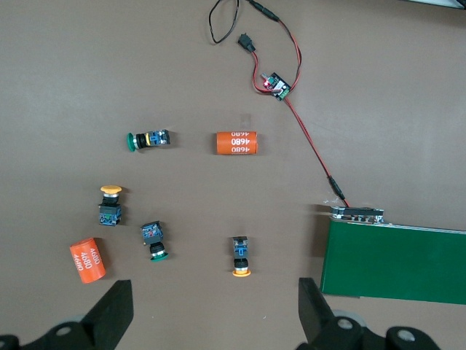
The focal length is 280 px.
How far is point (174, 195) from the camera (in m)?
0.599
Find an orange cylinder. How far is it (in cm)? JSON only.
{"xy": [84, 251], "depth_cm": 56.2}
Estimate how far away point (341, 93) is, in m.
0.588
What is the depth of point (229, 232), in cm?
61.3
